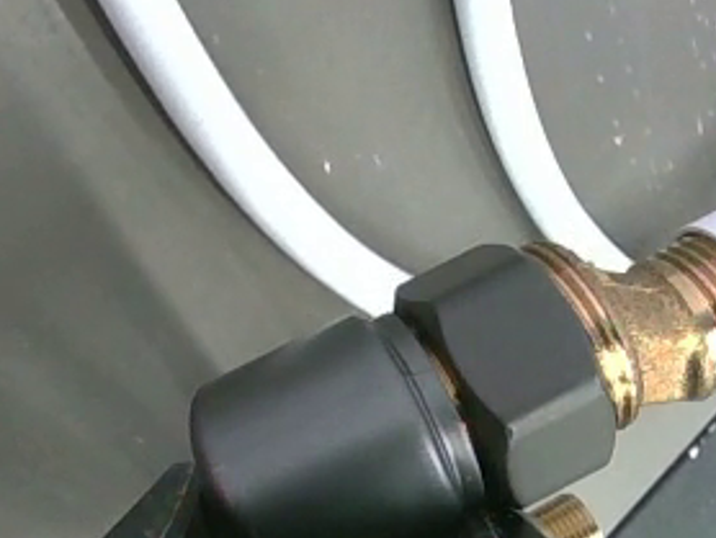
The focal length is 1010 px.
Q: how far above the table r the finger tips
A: about 0.101 m
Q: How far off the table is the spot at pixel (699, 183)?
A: about 0.000 m
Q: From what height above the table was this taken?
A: about 0.211 m
